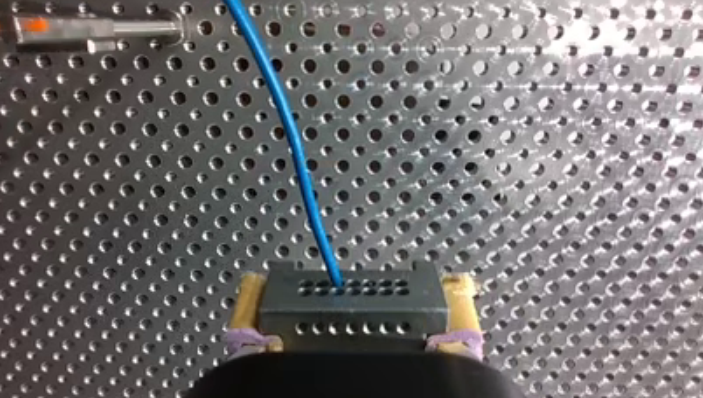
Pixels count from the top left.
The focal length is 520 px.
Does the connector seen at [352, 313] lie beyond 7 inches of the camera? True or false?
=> False
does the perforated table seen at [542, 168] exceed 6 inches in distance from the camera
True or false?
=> True
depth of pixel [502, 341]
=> Roughly 14.2 inches
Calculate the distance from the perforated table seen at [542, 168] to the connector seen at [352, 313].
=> Roughly 10.0 inches
